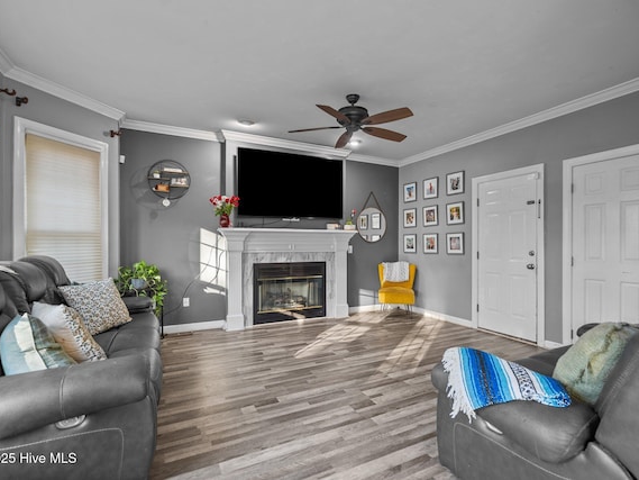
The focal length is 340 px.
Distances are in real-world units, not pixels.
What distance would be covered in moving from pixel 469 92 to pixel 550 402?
3.00m

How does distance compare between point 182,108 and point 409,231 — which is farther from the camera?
point 409,231

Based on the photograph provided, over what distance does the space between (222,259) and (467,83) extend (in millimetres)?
3620

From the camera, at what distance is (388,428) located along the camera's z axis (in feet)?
7.05

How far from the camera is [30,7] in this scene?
2.25m

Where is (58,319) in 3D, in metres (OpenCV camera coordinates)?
(-1.36, 0.42, 1.85)

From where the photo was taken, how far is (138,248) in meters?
4.36

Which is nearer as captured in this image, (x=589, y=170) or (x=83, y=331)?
(x=83, y=331)

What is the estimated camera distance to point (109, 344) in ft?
7.73

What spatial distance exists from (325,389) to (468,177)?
3.59m

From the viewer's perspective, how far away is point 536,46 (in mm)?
2482

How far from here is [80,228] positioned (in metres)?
3.62

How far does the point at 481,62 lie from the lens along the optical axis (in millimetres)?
2731

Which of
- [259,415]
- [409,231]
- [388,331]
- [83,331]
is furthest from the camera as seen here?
[409,231]

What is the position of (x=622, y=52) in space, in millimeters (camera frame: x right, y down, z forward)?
(2342, -1446, 2533)

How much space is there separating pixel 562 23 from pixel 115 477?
355 centimetres

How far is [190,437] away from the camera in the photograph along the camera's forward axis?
6.88 ft

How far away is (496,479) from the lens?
141 centimetres

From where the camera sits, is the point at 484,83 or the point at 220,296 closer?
the point at 484,83

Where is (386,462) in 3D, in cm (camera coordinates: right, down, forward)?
(37, 120, 183)

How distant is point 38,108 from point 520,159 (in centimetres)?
509

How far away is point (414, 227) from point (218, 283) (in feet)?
10.8

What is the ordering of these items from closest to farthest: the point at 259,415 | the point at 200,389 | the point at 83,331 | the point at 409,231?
the point at 83,331 < the point at 259,415 < the point at 200,389 < the point at 409,231
